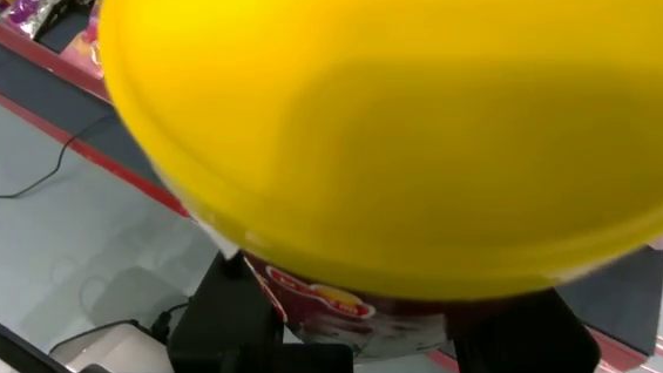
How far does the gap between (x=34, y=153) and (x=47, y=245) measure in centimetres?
30.5

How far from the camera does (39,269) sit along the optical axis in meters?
1.052

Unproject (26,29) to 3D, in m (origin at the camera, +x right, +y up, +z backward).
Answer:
(-0.599, 0.308, -0.750)

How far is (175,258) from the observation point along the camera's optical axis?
1.054 metres

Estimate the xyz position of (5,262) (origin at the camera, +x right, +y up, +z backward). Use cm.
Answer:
(-89.4, -20.7, -105.7)

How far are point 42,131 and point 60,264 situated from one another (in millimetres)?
436

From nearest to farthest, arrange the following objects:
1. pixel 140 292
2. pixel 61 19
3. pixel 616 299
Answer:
pixel 616 299 → pixel 61 19 → pixel 140 292

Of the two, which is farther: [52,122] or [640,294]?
[52,122]

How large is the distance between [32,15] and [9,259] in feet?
2.244

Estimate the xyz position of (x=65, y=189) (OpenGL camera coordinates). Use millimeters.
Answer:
(-781, -9, -1127)

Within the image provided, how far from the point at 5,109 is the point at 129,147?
1.692ft

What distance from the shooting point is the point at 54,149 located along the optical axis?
46.06 inches

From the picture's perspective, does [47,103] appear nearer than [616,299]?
No

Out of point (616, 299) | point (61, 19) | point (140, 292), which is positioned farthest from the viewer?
point (140, 292)

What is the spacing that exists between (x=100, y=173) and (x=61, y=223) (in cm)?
17.2

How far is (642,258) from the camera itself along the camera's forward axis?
0.576 m

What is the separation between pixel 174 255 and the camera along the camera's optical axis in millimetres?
1058

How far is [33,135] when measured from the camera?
119.0cm

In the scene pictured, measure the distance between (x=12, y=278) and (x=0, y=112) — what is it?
1.821ft

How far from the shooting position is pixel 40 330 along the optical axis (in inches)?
39.30

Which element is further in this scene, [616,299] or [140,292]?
[140,292]

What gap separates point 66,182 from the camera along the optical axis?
113.3 cm

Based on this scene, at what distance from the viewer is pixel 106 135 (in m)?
1.104
